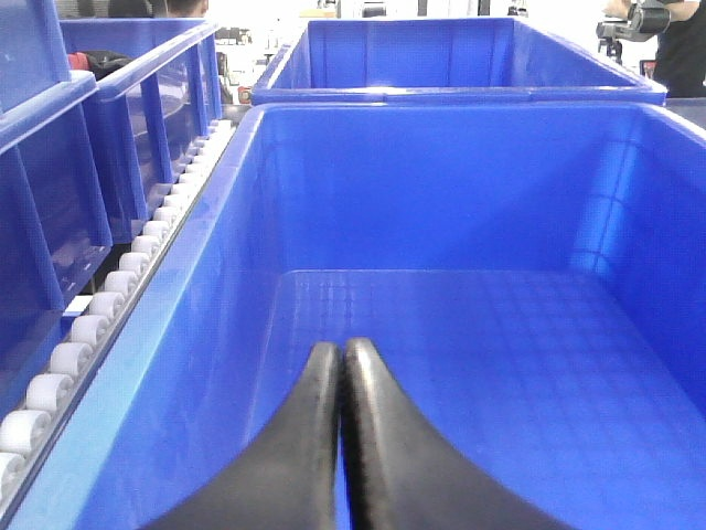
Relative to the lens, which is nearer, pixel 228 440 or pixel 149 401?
pixel 149 401

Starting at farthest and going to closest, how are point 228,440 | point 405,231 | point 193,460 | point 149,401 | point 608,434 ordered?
point 405,231 > point 608,434 > point 228,440 > point 193,460 > point 149,401

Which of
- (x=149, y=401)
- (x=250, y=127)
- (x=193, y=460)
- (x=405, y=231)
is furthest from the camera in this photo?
(x=405, y=231)

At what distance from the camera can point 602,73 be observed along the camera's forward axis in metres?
0.551

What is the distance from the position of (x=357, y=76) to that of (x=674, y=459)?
0.722m

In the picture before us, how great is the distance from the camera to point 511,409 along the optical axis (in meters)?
0.370

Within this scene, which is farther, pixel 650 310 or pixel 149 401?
pixel 650 310

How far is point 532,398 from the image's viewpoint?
378mm

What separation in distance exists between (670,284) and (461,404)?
0.585 feet

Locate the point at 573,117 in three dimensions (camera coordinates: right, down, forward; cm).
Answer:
(19.0, -10.0, 44.6)

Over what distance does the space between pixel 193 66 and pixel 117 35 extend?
7.92 inches

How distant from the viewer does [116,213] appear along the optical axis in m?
0.575

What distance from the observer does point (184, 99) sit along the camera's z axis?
0.786 m

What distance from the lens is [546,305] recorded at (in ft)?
1.547

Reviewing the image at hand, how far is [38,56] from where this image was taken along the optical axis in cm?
43.3

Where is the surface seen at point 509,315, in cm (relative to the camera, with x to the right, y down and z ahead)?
(14.4, 6.2, 46.1)

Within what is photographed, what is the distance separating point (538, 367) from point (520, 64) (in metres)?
0.572

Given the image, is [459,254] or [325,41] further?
[325,41]

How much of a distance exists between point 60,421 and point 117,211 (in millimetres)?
241

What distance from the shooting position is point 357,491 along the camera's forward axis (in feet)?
0.283

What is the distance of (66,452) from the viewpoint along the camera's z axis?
151mm

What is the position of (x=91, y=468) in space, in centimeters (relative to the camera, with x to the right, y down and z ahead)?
(-6.6, 6.1, 14.7)

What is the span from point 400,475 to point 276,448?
0.018m
